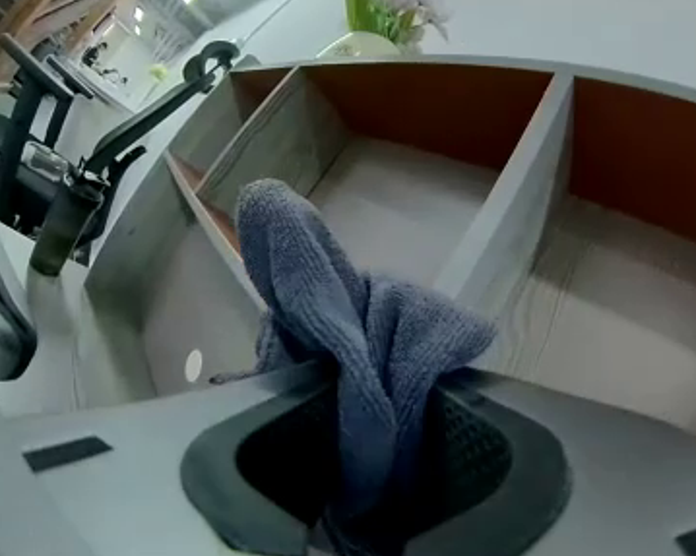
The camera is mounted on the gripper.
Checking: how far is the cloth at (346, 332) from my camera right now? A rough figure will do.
Approximately 3 inches.
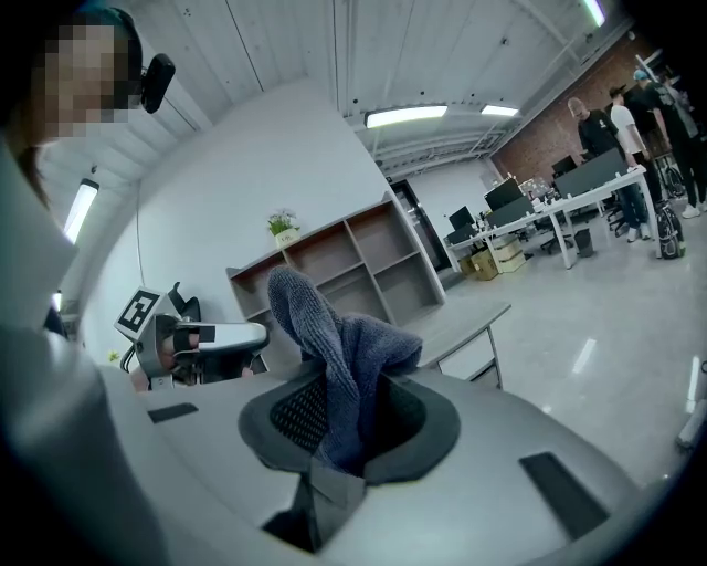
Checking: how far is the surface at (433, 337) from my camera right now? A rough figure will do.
Approximately 20 inches.
